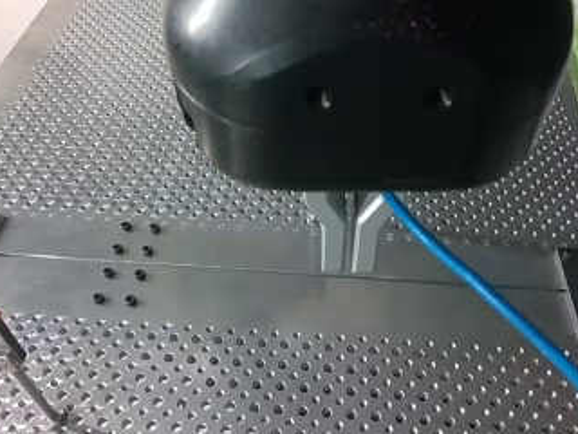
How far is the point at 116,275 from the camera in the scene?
21.28 inches

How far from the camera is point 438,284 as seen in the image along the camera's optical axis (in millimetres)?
531

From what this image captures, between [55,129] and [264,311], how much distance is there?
1.231 ft

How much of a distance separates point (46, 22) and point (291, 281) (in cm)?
61.0

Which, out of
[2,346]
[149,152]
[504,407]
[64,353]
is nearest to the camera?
[2,346]

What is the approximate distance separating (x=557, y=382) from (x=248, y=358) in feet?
0.87

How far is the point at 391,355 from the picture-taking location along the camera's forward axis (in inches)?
18.88

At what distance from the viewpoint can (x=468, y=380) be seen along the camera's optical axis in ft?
1.53

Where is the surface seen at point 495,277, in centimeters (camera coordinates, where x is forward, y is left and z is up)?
(53.6, -20.5, -6.0)

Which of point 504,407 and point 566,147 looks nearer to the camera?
point 504,407

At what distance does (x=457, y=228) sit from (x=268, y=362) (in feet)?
0.82

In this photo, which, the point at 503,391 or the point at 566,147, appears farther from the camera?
the point at 566,147

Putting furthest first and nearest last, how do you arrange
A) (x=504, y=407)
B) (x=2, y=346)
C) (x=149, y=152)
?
(x=149, y=152)
(x=504, y=407)
(x=2, y=346)

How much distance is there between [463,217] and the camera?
1.933 ft

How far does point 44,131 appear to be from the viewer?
0.69m

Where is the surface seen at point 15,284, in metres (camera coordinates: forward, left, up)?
(0.535, 0.262, -0.065)

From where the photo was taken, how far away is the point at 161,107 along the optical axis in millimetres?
721

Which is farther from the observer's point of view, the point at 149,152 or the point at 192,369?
the point at 149,152

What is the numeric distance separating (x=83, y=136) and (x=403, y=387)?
478 mm

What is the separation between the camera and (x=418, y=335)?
1.617 feet

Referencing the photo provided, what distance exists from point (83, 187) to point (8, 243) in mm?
99

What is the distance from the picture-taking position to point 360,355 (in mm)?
480

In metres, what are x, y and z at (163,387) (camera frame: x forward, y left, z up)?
(0.462, 0.106, -0.144)
